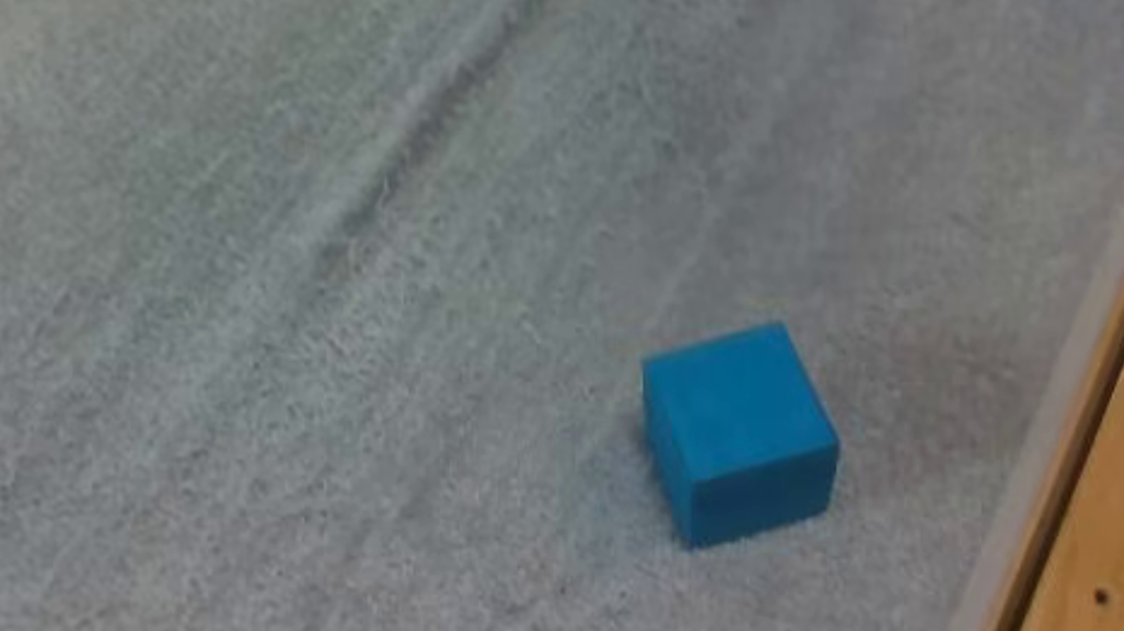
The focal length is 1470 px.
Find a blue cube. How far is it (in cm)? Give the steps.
Pixel: (738, 426)
Edges: (714, 341), (770, 529)
Size in pixels = sqrt((770 - 714)^2 + (529 - 341)^2) = 196 px
Physical size ≈ 5.2 cm
Distance = focal length * physical size / size in pixels = 1470 * 5.2 / 196 = 39.0 cm
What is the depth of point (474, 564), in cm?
40.7
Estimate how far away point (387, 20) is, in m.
0.530
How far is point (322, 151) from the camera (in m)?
0.498
